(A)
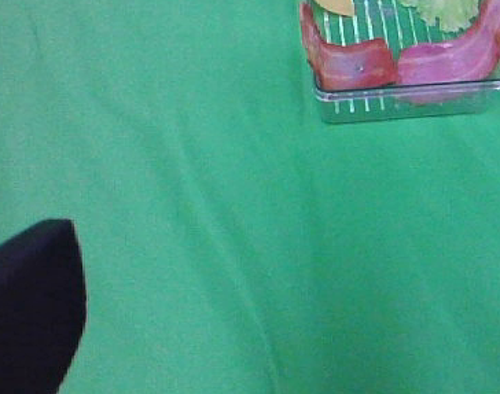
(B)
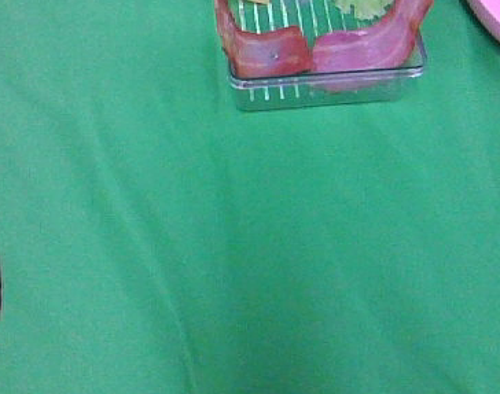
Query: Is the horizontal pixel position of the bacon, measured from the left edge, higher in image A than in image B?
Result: yes
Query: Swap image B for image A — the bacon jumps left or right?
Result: right
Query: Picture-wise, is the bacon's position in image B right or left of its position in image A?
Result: left
